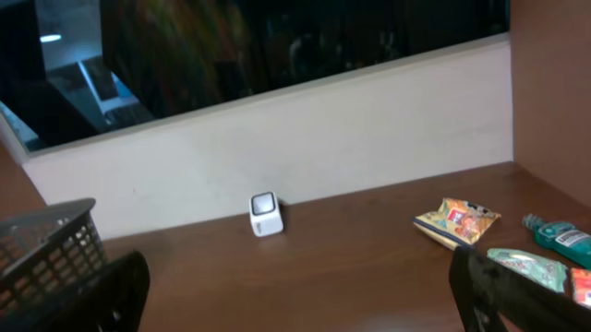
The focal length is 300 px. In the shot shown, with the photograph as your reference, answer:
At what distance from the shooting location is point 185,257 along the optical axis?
898mm

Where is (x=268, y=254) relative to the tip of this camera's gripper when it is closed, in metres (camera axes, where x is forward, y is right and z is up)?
(0.720, -0.066, -0.211)

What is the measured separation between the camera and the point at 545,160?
790mm

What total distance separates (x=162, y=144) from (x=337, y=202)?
0.599 meters

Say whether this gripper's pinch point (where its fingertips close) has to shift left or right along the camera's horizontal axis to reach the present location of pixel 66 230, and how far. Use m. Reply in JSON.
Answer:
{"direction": "left", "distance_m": 0.478}

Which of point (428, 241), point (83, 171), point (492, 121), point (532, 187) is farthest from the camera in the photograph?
point (83, 171)

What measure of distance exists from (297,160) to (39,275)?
2.241 ft

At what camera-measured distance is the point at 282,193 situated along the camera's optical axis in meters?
1.022

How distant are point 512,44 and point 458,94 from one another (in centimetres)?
18.0

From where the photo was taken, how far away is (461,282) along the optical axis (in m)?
0.088

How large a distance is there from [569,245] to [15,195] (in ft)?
5.007

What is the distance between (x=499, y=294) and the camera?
0.072 m

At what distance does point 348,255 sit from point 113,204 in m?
0.858

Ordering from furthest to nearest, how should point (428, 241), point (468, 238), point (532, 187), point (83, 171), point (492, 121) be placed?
point (83, 171) → point (492, 121) → point (532, 187) → point (428, 241) → point (468, 238)

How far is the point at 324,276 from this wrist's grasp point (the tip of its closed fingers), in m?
0.643

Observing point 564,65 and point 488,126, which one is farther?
point 488,126

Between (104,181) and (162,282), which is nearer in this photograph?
(162,282)

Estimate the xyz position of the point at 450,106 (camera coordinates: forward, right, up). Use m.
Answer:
(0.886, 0.468, 0.174)

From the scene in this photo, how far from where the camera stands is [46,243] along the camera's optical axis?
1.898ft

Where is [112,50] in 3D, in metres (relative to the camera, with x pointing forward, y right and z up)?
(0.907, -0.551, 0.350)

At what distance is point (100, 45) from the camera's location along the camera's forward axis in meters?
0.903

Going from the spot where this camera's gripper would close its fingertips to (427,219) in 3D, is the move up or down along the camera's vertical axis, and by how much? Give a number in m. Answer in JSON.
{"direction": "down", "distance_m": 0.089}

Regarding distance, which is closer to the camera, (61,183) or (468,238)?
(468,238)

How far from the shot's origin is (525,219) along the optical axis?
0.660m

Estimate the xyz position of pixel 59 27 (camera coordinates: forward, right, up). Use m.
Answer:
(0.889, -0.699, 0.413)

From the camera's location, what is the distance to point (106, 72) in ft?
3.055

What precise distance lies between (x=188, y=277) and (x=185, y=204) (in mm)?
311
